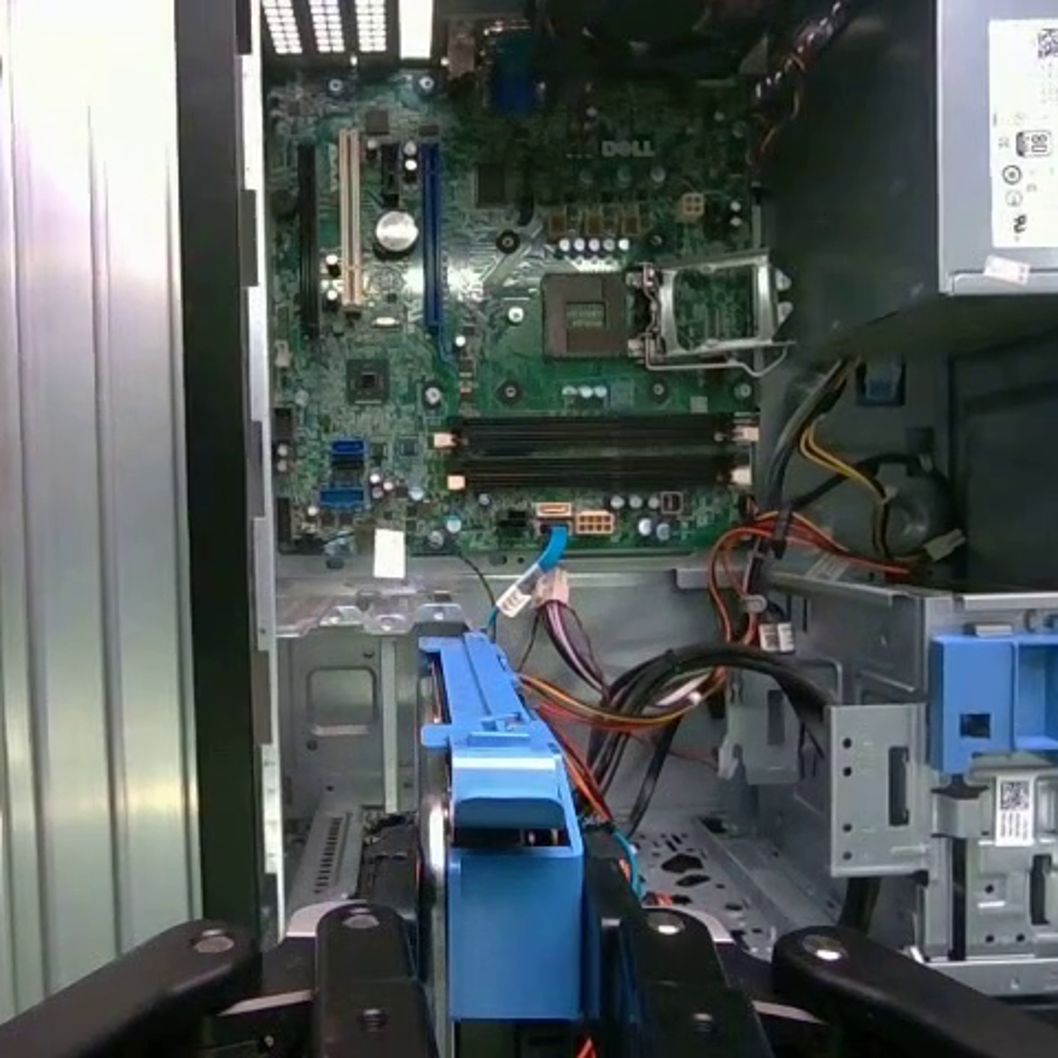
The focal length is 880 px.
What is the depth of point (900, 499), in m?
0.452
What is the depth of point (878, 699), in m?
0.331
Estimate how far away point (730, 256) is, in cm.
41.9
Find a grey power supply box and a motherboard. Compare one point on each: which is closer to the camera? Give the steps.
Grey power supply box: pixel (946, 175), depth ≈ 29.8 cm
Motherboard: pixel (521, 336), depth ≈ 43.8 cm
Comparison: 29.8 < 43.8
Closer to the camera: grey power supply box
